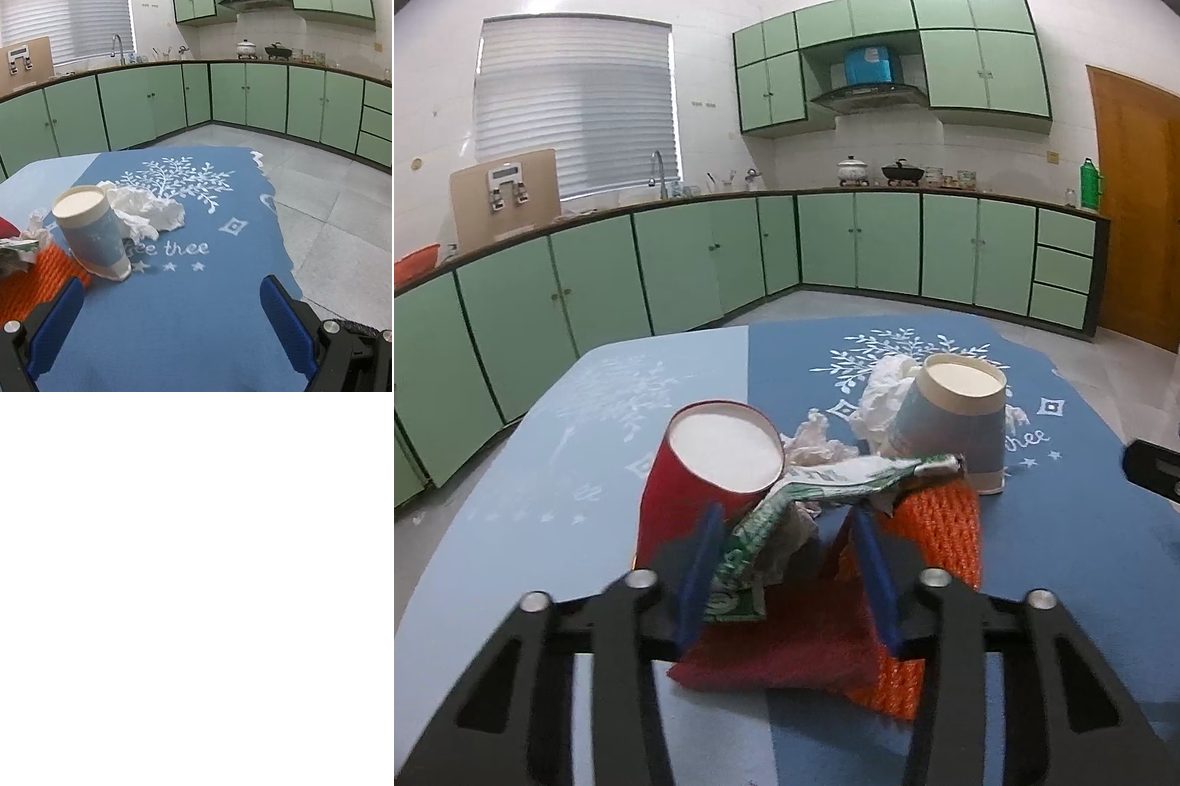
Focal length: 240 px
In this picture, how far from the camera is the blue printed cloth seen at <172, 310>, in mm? Around 172 mm
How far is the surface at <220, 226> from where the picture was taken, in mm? Around 259 mm
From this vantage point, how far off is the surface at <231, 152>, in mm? Around 460 mm
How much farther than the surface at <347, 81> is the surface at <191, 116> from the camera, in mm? Around 925 mm
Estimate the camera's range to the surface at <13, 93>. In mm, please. Around 1106 mm
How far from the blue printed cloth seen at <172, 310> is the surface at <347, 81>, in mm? Around 2124 mm
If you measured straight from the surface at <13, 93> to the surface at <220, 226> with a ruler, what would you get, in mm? Around 1665 mm
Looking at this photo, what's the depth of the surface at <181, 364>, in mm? Around 131 mm
